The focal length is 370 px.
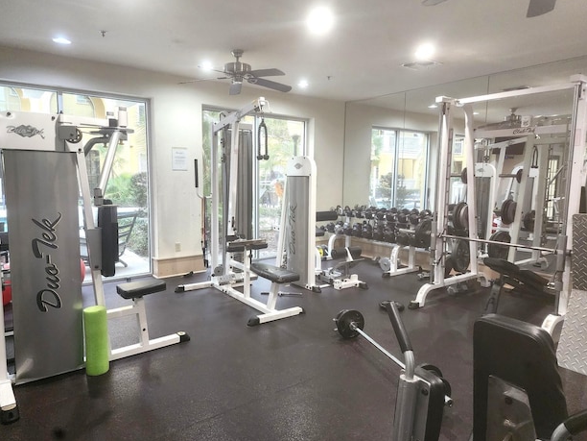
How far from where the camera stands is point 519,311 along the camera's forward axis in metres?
3.81

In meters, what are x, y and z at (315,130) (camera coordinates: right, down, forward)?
(0.36, -1.53, 6.31)

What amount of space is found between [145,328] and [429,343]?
2245 millimetres

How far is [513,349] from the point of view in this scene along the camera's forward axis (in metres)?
0.88

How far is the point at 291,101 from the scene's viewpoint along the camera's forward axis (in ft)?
19.6

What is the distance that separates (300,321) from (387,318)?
32.7 inches

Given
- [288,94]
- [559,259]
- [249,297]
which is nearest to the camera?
[559,259]

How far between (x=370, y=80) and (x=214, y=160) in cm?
241

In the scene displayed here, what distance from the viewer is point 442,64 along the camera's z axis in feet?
14.1

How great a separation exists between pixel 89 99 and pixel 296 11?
2.93 m

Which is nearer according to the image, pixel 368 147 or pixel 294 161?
pixel 294 161

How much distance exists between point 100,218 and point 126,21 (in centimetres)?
174

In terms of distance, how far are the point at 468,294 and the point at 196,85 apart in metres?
4.34

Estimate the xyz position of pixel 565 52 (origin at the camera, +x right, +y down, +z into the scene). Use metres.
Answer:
(2.78, -1.71, 3.83)

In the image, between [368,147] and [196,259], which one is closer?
[196,259]

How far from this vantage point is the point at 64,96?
4.26 m

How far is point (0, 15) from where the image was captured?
2.96 meters

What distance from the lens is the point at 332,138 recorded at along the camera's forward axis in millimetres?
6580

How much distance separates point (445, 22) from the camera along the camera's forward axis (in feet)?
10.0

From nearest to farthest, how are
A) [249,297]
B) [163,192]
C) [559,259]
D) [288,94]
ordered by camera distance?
[559,259] < [249,297] < [163,192] < [288,94]

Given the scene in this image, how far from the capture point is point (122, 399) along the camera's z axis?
2.21 m

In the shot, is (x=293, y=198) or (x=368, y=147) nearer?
(x=293, y=198)

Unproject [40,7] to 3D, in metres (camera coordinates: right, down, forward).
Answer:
(-1.93, -1.63, 2.83)
